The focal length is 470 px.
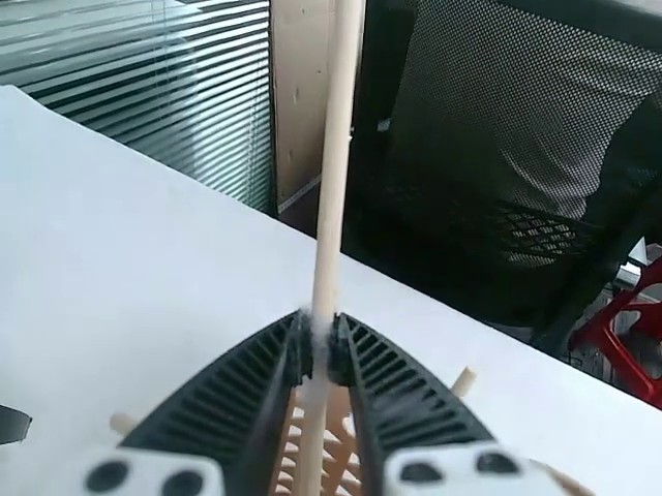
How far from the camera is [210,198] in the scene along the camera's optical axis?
20.25 inches

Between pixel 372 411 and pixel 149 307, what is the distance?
33.1cm

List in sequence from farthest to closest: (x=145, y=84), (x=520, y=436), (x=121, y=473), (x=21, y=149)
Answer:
(x=145, y=84) → (x=21, y=149) → (x=520, y=436) → (x=121, y=473)

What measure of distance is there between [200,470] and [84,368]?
30.4cm

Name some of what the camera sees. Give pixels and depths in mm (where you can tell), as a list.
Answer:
- basket lattice (328, 456)
- upright chopstick (337, 154): 130 mm

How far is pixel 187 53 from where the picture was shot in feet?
3.199

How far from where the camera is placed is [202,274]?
421 millimetres

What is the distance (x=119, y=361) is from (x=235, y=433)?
0.290 metres

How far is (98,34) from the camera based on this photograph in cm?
81.0

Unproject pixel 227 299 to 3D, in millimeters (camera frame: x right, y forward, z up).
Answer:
(-98, 403, -44)

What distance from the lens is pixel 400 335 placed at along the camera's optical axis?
395 millimetres

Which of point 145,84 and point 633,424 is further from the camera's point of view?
point 145,84

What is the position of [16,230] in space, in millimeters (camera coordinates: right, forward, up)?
(-294, 423, 16)

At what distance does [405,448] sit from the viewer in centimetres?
8.3

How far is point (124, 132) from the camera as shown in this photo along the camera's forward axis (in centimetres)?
92.9

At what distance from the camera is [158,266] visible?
0.421m

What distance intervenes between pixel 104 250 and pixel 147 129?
0.629 meters
